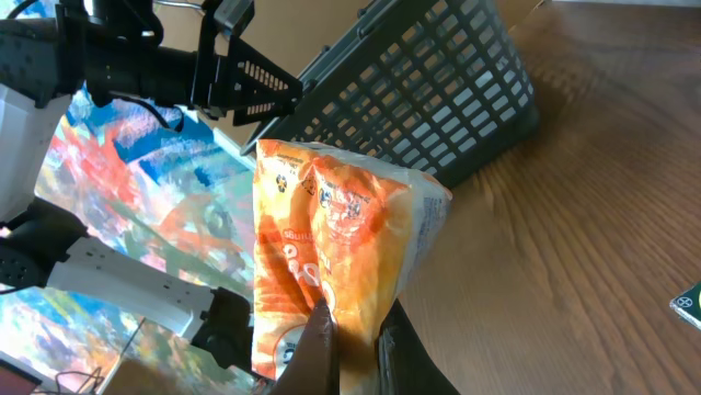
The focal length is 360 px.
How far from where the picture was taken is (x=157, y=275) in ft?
1.653

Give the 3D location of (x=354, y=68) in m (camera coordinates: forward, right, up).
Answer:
(0.454, 0.009, 0.163)

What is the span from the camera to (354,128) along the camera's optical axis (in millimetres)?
519

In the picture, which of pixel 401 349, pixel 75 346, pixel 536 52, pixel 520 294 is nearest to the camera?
pixel 401 349

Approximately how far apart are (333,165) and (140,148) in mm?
1091

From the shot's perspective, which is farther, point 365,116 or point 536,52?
point 536,52

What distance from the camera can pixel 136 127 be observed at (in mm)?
973

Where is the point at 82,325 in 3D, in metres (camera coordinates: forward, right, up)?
(1.371, -1.032, -0.504)

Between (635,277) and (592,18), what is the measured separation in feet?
1.751

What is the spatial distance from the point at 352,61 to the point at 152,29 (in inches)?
8.75

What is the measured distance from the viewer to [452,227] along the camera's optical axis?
0.519 meters

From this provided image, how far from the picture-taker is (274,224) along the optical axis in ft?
0.342

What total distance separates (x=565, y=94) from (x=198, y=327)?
25.09 inches

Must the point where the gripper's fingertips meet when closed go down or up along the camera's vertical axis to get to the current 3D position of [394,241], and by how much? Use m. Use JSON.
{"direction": "up", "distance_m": 0.025}

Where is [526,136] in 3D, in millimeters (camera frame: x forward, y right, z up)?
(532, 269, 89)

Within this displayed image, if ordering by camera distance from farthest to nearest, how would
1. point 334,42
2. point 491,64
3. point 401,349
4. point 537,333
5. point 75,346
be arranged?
1. point 75,346
2. point 334,42
3. point 491,64
4. point 537,333
5. point 401,349

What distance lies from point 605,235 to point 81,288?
61.1 centimetres

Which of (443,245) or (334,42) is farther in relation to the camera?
(334,42)

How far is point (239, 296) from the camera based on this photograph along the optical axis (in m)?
0.567

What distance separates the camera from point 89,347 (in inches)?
56.50

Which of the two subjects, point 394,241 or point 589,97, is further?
point 589,97

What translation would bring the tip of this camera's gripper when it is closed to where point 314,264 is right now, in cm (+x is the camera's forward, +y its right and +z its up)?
(0.4, -0.9, 1.6)

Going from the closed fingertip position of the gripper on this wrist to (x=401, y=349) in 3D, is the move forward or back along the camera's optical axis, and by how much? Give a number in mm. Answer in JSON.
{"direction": "back", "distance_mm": 30}

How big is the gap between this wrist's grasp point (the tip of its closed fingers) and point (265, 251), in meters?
0.033

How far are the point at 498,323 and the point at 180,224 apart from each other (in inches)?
40.78

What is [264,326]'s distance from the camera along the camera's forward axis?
0.113m

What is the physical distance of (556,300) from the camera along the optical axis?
339mm
